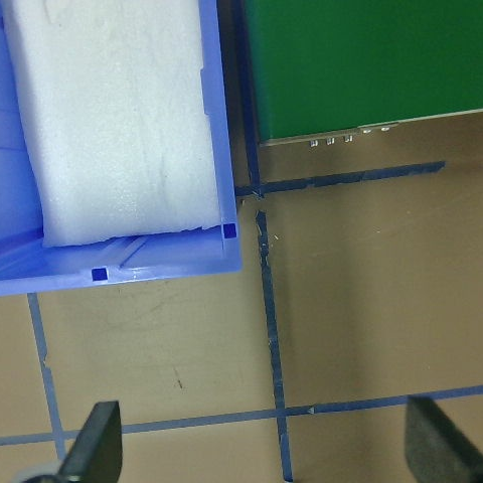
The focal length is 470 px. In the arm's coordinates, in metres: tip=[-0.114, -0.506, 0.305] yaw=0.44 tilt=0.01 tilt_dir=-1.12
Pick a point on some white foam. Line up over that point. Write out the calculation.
White foam: at (107, 69)
Spot straight below the gripper: (237, 263)
Offset right in the image: about -0.108 m
Offset up in the image: about 0.177 m
Image right, in the arm's axes = (cos(yaw), sin(yaw)) = (cos(0.44), sin(0.44)) = (0.905, 0.426)
Image up, in the arm's axes = (-sin(yaw), cos(yaw)) = (-0.426, 0.905)
Move = offset right * image right + offset up * image up = -0.108 * (0.905, 0.426) + 0.177 * (-0.426, 0.905) = (-0.173, 0.114) m
New position = tip + move = (-0.114, -0.506) + (-0.173, 0.114) = (-0.287, -0.392) m
Length of the move = sqrt((-0.173)^2 + 0.114^2) = 0.207 m
Lined up already (within 0.02 m)? 0.207 >= 0.02, so no
